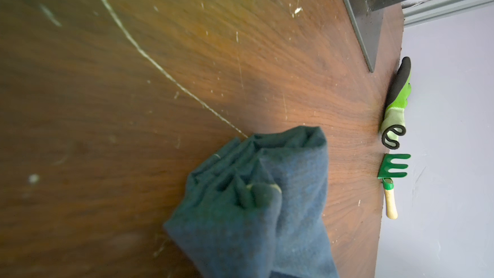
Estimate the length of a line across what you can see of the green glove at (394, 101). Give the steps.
Physical size ≈ 4.3 cm
Edge pixels: (386, 100), (407, 104)
Apparent size = √((407 - 386)² + (104 - 100)²) = 21 px
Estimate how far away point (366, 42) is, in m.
0.237
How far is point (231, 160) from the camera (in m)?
0.090
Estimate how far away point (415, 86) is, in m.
0.495
